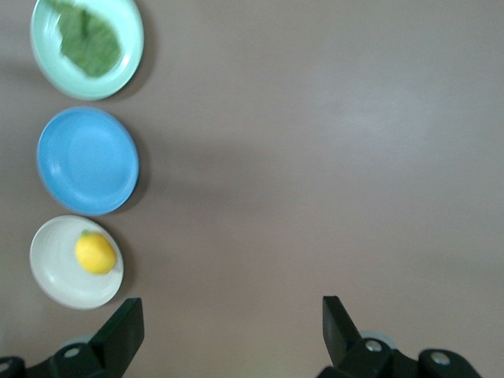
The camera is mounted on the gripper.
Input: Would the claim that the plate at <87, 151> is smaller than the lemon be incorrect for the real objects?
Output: Yes
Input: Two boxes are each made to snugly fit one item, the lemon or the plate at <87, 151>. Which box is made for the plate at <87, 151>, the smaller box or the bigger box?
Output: The bigger box
